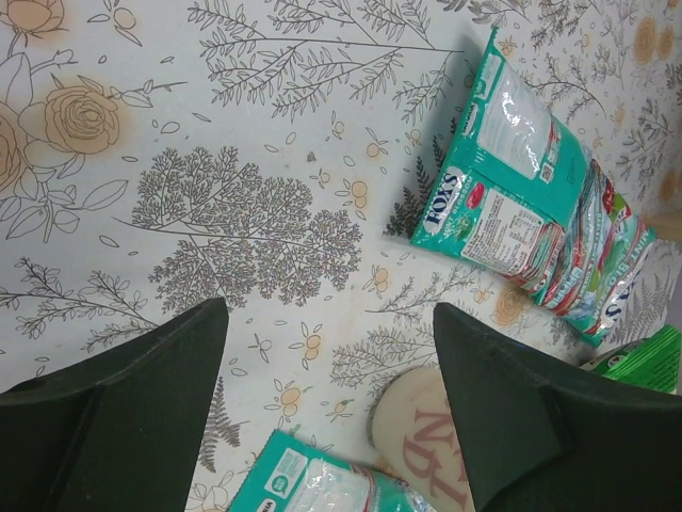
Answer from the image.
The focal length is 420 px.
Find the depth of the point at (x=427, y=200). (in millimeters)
277
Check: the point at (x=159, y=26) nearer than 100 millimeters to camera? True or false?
False.
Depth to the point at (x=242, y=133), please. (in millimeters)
202
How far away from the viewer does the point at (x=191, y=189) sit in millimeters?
196
